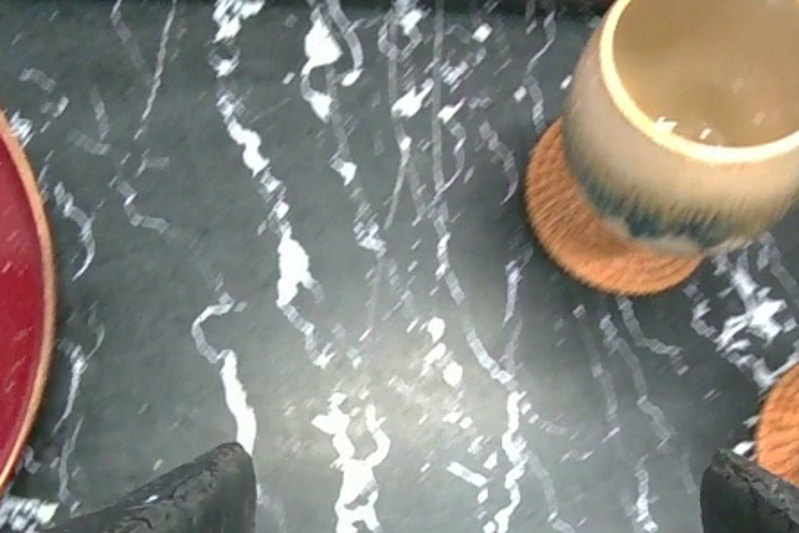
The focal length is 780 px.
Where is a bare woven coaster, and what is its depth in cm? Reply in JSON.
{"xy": [600, 256], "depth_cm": 36.7}
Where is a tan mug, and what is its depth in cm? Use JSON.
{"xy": [711, 103], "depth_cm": 32.0}
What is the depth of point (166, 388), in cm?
31.9
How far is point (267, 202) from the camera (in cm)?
34.3
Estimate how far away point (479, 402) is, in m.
0.35
